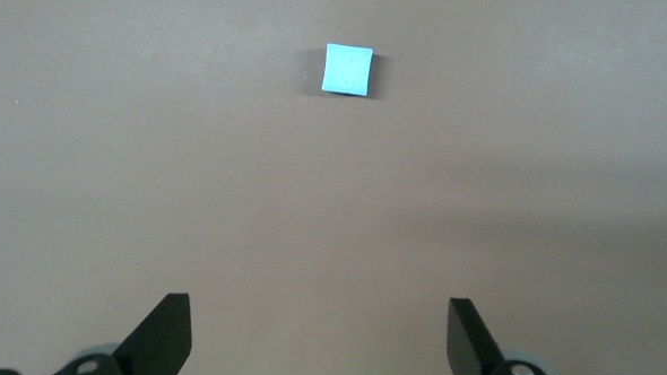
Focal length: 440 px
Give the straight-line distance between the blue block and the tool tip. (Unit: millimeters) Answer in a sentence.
The blue block lies roughly 449 mm from the fingertips.

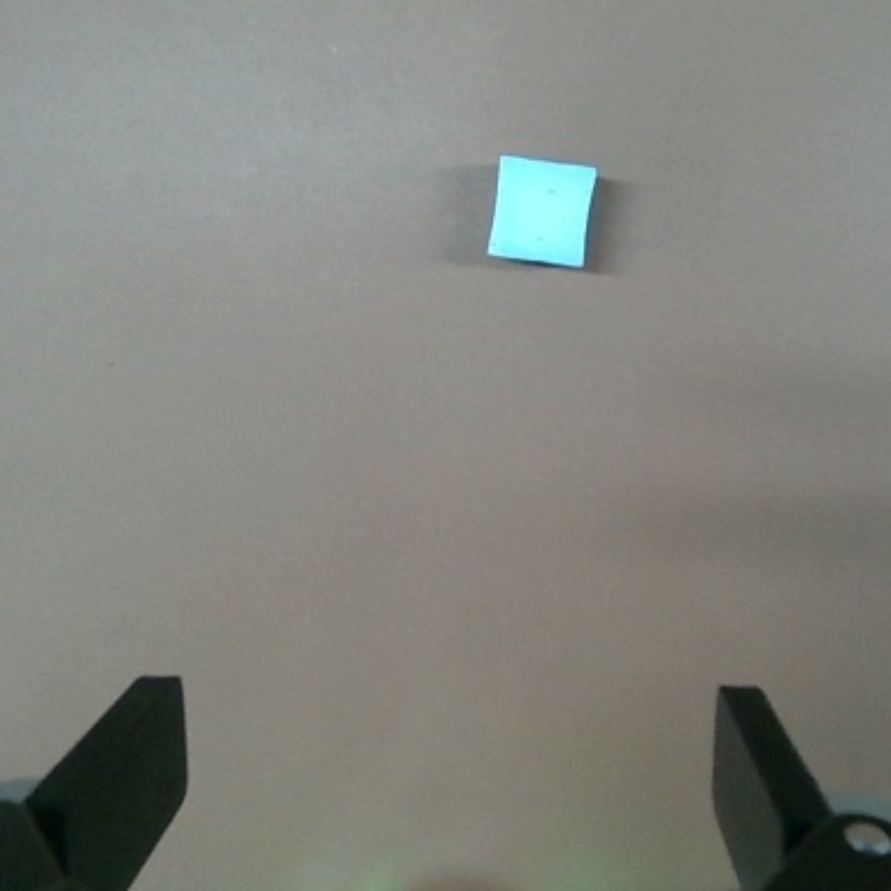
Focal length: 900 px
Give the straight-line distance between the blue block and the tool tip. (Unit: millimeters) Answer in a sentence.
The blue block lies roughly 436 mm from the fingertips.

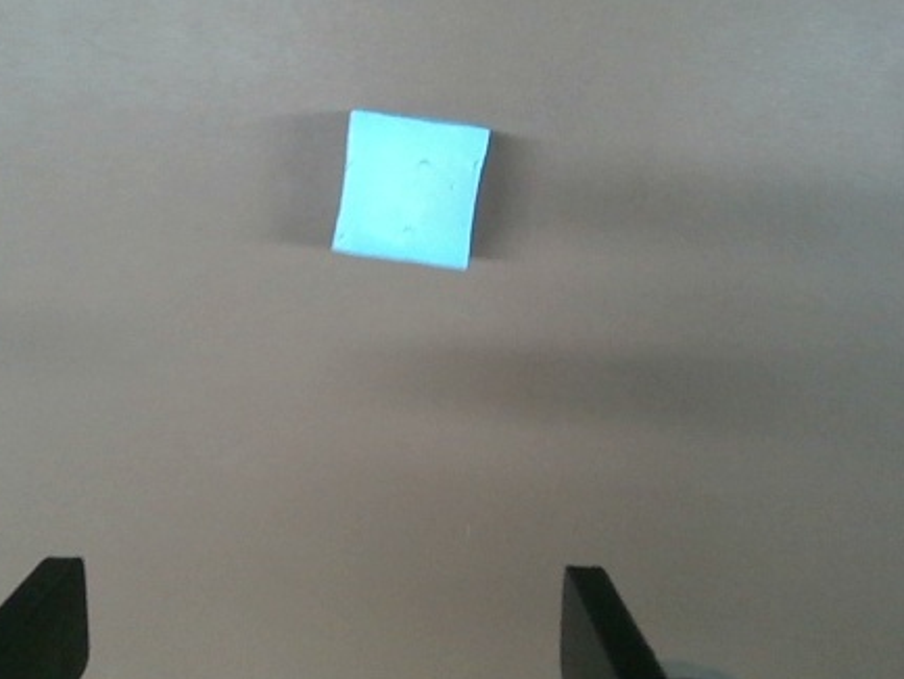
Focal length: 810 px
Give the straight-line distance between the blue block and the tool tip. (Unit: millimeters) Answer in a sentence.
The blue block lies roughly 224 mm from the fingertips.

